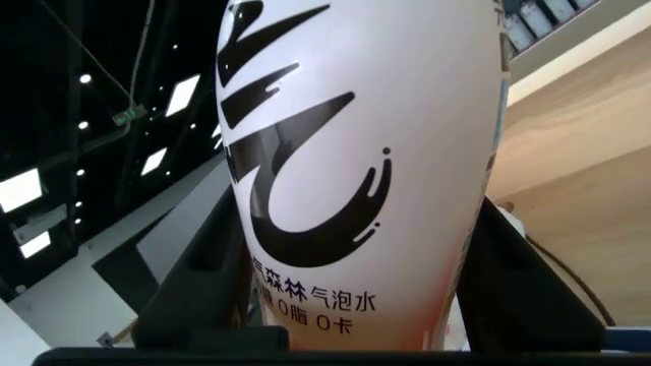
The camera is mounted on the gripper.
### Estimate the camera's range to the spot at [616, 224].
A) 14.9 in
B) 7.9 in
A) 14.9 in

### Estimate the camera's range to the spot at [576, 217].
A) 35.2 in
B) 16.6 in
B) 16.6 in

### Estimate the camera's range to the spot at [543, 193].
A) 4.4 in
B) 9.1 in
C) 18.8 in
C) 18.8 in

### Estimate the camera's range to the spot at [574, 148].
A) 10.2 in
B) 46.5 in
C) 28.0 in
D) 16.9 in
D) 16.9 in

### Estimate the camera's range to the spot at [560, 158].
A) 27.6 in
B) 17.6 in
B) 17.6 in

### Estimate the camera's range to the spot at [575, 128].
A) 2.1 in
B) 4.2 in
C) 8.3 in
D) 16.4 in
D) 16.4 in

